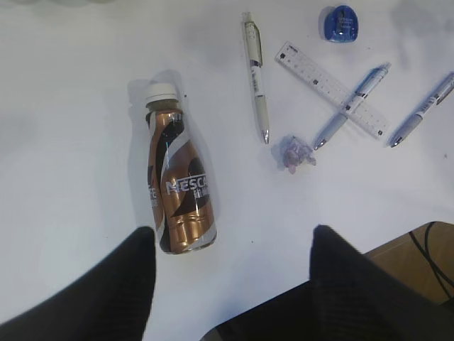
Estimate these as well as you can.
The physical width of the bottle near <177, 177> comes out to 5 cm.
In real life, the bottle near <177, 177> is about 16 cm long.
